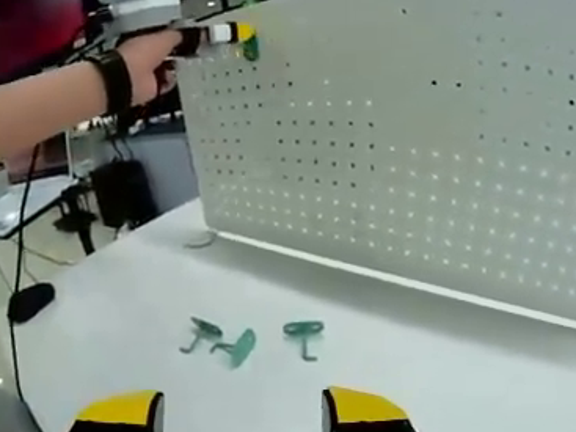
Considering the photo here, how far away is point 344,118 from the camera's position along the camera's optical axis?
382 mm

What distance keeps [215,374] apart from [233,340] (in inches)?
2.14

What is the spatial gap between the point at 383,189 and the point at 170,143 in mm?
2174

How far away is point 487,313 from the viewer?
34.7 centimetres

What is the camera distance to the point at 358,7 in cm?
31.0

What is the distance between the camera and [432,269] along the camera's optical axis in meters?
0.392

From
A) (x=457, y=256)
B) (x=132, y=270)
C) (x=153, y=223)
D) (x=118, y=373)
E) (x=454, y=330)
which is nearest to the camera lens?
(x=118, y=373)

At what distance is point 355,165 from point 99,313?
0.405m

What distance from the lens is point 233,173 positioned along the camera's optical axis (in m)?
0.523

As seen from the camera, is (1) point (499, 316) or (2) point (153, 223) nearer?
(1) point (499, 316)

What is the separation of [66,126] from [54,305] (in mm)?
359

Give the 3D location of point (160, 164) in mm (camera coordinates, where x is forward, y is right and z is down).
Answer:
(2384, -960, -408)

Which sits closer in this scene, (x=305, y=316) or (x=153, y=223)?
(x=305, y=316)

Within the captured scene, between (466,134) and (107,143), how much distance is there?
297.7 centimetres

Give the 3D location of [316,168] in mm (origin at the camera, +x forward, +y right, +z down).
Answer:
(433, 38, -62)

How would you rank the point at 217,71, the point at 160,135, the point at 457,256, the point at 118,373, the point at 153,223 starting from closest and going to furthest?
the point at 118,373 → the point at 457,256 → the point at 217,71 → the point at 153,223 → the point at 160,135

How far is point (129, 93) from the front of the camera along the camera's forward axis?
24.9 cm

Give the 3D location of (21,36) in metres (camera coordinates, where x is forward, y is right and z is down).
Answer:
(0.473, -0.563, -0.417)

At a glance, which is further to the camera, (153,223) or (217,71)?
(153,223)

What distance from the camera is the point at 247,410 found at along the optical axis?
26.6cm

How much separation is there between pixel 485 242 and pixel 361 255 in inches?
6.79

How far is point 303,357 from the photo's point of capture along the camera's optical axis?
1.065ft

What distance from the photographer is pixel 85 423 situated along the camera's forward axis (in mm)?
68
